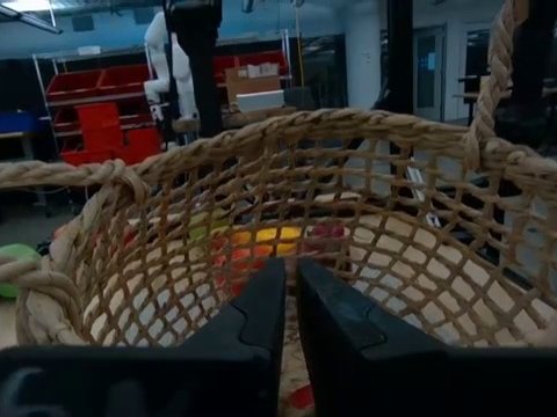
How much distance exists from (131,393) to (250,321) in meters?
0.034

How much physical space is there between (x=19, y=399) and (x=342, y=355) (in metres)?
0.052

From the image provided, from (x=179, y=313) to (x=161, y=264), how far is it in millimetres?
42

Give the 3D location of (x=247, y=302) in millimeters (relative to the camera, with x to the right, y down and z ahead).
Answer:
(-6, 19, 74)

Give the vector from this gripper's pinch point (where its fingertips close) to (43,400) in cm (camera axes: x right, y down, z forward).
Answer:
(-2.7, -0.2, -7.6)

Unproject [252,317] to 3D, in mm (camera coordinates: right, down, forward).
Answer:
(-5, 20, 67)

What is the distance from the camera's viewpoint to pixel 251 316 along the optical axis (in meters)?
0.068

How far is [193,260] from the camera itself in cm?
26.1

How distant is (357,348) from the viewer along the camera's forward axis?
0.062 metres

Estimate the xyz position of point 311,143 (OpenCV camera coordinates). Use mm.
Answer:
(23, -46, 263)

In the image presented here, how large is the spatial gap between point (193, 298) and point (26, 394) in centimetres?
24.1

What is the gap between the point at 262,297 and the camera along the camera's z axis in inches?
3.03

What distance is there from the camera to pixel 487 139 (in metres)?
0.202

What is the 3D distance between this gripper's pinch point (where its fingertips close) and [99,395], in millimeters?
79

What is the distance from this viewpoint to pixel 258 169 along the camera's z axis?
8.95 inches

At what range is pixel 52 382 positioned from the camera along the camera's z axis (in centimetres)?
3.4

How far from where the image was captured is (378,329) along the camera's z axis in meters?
0.066

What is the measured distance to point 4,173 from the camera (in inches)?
4.90

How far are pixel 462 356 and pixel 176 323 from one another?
0.243 metres
